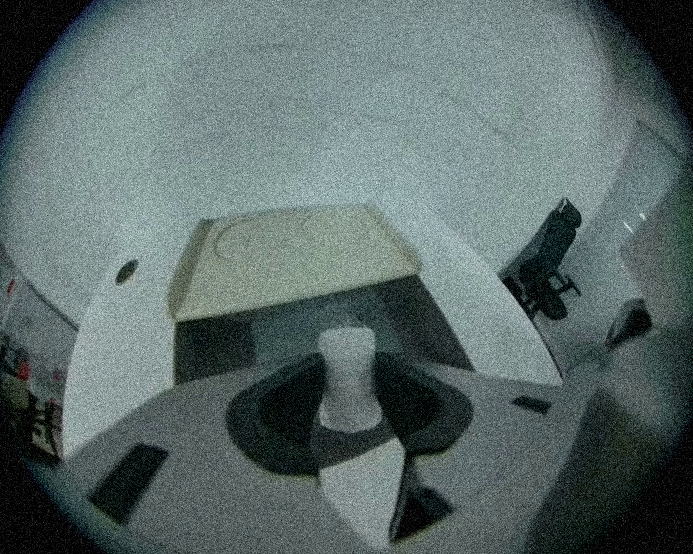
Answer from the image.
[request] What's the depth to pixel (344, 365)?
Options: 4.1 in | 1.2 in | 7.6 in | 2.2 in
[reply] 4.1 in
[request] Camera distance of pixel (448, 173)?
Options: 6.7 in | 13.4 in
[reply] 13.4 in
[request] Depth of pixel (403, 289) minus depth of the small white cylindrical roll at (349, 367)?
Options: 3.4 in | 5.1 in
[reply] 3.4 in
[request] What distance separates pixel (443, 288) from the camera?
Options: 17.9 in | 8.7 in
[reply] 8.7 in
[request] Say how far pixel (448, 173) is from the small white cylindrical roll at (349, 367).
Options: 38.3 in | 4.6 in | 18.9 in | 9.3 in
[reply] 18.9 in
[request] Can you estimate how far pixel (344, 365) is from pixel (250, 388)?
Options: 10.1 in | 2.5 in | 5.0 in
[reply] 2.5 in
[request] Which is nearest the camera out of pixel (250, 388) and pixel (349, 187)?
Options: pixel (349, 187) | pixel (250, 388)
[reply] pixel (250, 388)
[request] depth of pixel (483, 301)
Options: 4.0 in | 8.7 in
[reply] 8.7 in
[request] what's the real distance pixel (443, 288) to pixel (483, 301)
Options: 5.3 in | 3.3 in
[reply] 3.3 in
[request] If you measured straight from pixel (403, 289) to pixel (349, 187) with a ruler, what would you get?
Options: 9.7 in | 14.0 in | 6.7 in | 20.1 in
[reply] 9.7 in
